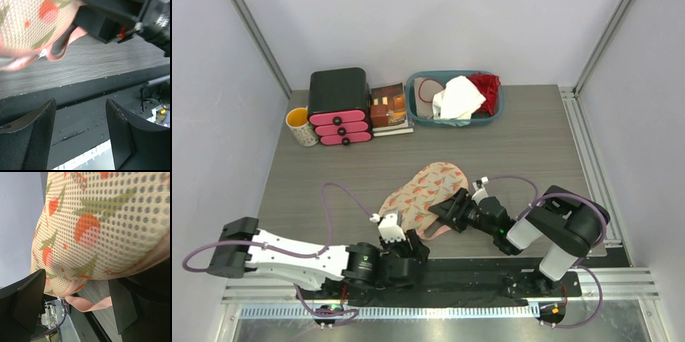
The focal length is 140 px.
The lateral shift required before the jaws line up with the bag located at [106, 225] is 19 millimetres right.
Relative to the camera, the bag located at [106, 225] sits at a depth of 79 millimetres.
